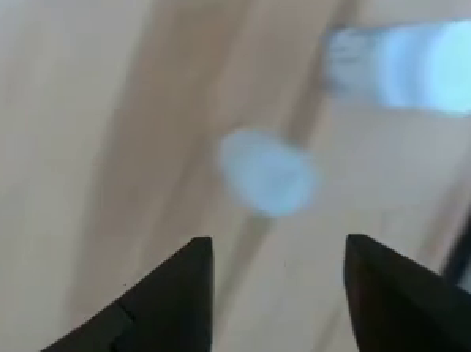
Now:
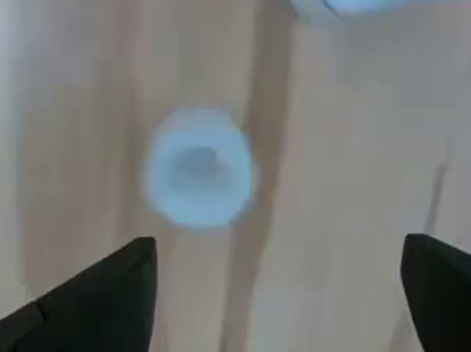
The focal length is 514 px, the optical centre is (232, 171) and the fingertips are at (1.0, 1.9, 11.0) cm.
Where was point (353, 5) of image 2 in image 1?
[397, 104]
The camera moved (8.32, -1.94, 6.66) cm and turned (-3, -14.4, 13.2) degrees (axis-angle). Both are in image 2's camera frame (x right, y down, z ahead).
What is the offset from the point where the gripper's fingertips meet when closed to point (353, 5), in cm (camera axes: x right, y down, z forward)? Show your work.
Same point in image 1: (397, 104)
Lens distortion: small
With the camera's turn undone = (397, 104) rotated by (3, 14.4, -13.2) degrees = (530, 10)
Disparity in x = 530 - 353 = 177 px
Pixels from centre = 530 - 232 = 298 px
Depth = (focal length * move right - pixels from centre * move ahead) / disparity = (514 * 8.32 - 298 * 6.66) / 177 = (4276.48 - 1984.68) / 177 = 2291.8 / 177 = 12.9 cm
Right of the camera = (x - centre x) * depth / focal length = (353 - 232) * 12.9 / 514 = 3.0 cm
Down from the camera = (y - centre y) * depth / focal length = (5 - 171) * 12.9 / 514 = -4.2 cm
Offset = (right, down, depth) - fingertips = (3.0, -4.2, 12.9) - (1.0, 1.9, 11.0) = (2.0, -6.1, 1.9) cm
Is that point where the fingertips would close? no
